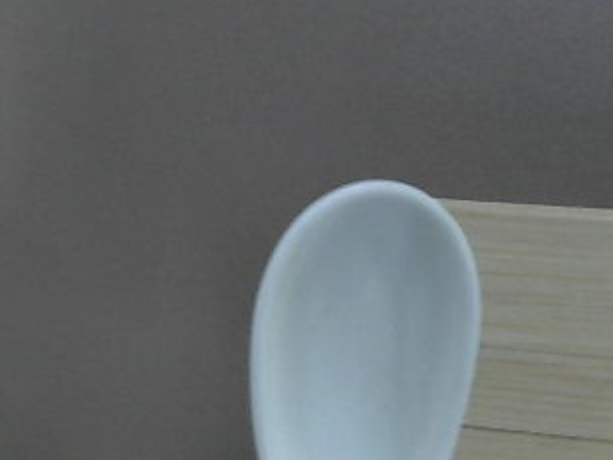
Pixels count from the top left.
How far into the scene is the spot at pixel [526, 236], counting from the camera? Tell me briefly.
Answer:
The depth is 27.1 cm.
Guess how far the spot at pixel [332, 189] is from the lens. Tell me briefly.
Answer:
Somewhere near 28.4 cm.
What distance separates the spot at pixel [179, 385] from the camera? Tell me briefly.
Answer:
It's roughly 28.7 cm from the lens.
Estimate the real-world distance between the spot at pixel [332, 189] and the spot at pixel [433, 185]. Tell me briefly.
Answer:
Roughly 3.1 cm.
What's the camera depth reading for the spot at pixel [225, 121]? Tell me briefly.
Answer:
28.9 cm or so.
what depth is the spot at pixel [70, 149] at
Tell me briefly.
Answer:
It's roughly 29.5 cm from the lens.
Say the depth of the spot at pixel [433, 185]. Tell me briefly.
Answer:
28.0 cm.
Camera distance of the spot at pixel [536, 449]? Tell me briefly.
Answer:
The depth is 26.6 cm.
